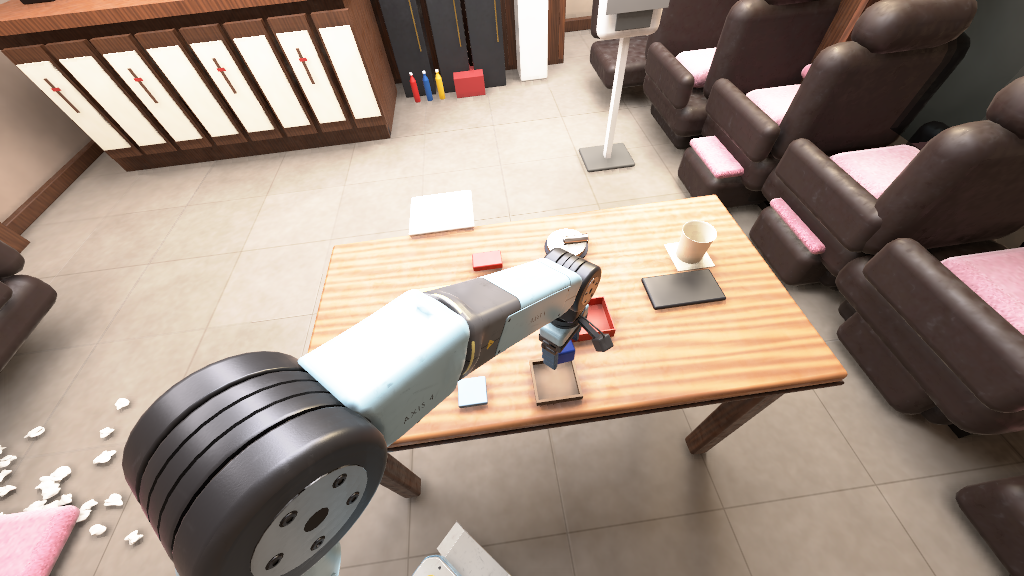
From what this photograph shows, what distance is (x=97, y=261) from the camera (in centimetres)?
248.1

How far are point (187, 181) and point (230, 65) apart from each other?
3.513 ft

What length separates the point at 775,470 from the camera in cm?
146.9

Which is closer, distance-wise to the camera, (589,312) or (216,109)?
(589,312)

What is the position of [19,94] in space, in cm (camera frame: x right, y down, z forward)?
(-379.9, -149.2, 285.3)

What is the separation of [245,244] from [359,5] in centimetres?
199.3

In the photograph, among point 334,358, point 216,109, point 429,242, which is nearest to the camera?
point 334,358

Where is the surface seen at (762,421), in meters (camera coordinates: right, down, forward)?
(1.074, 0.572, 1.585)

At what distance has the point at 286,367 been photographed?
0.830 ft

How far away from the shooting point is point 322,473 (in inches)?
8.20

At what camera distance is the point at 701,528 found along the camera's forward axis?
1369 millimetres

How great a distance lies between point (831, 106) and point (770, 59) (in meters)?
0.72

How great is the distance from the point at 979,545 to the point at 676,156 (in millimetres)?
2437

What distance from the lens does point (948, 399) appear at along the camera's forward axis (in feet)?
4.34

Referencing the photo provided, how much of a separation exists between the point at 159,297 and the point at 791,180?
3611mm

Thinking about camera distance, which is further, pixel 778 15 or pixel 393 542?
pixel 778 15

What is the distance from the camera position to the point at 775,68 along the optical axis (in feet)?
7.50

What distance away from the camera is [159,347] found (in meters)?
2.02

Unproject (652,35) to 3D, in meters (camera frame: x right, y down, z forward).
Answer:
(1.024, -1.841, 2.696)

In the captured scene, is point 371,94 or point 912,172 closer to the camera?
point 912,172

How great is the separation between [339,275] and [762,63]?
269.0 centimetres

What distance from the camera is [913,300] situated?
1346 millimetres

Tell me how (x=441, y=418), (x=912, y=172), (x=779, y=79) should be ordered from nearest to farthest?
(x=441, y=418)
(x=912, y=172)
(x=779, y=79)
